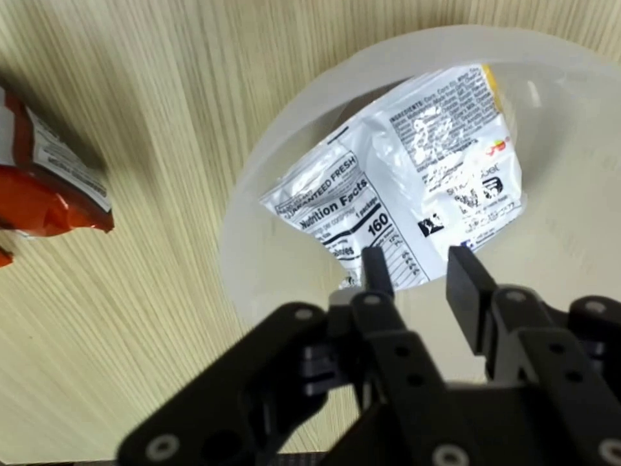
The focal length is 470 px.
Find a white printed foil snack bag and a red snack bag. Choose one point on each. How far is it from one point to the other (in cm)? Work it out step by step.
White printed foil snack bag: pixel (403, 185), depth ≈ 22.1 cm
Red snack bag: pixel (1, 177), depth ≈ 19.4 cm
Gap in the image plane ≈ 16.9 cm
Depth gap = 22.1 - 19.4 = 2.7 cm
Total distance = sqrt(gap in the image plane^2 + depth gap^2) = sqrt(16.9^2 + 2.7^2) = 17.1 cm
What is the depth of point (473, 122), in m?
0.210
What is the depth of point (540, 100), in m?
0.245
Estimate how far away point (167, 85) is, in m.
0.236
